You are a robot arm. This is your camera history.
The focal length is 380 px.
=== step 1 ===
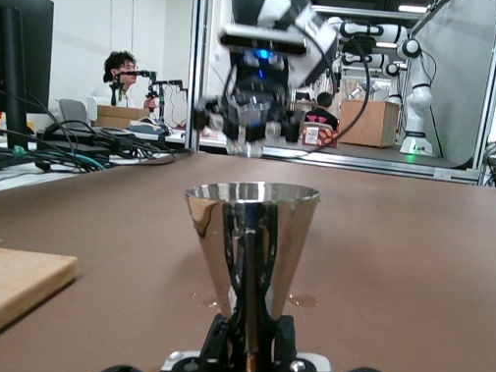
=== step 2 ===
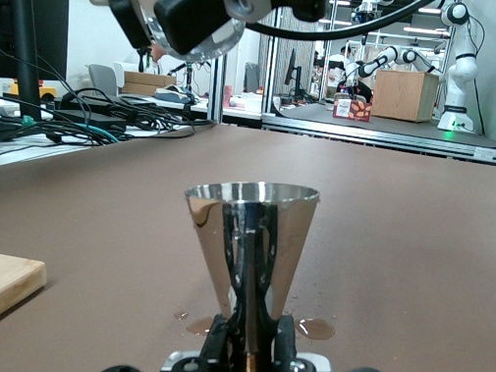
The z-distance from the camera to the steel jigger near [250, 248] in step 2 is 113 mm.
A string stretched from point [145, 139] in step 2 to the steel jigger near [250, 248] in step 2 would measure 846 mm.
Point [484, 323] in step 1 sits 307 mm from the camera.
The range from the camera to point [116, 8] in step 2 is 243 mm.
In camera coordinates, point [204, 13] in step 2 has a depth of 216 mm.
